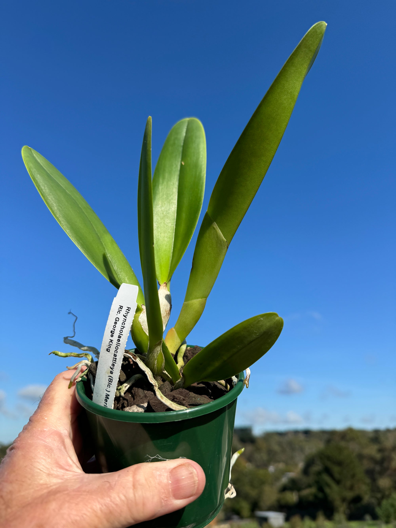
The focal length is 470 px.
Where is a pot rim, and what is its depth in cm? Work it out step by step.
Position in the image: (159, 415)
Opposite edges: (85, 408), (240, 393)
Span in the image = sqrt((240 - 85)**2 + (408 - 393)**2) = 156 px
Actual span ~ 10.4 cm
Depth = focal length * actual span / span in the image = 470 * 10.4 / 156 = 31.3 cm
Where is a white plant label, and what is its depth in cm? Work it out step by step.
Position in the image: (114, 344)
Opposite edges: (101, 404), (128, 284)
Span in the image = sqrt((128 - 101)**2 + (404 - 284)**2) = 123 px
Actual span ~ 8.5 cm
Depth = focal length * actual span / span in the image = 470 * 8.5 / 123 = 32.5 cm
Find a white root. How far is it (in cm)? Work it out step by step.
Position in the image: (156, 385)
Opposite edges: (129, 352), (176, 410)
Span in the image = sqrt((176 - 129)**2 + (410 - 352)**2) = 75 px
Actual span ~ 5.2 cm
Depth = focal length * actual span / span in the image = 470 * 5.2 / 75 = 32.6 cm
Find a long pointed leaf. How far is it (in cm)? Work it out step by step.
Position in the image: (242, 180)
Opposite edges: (170, 349), (318, 22)
Span in the image = sqrt((318 - 170)**2 + (349 - 22)**2) = 359 px
Actual span ~ 25.7 cm
Depth = focal length * actual span / span in the image = 470 * 25.7 / 359 = 33.6 cm
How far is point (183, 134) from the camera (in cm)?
45.2
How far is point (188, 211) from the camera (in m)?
0.418
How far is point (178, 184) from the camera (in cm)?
43.0
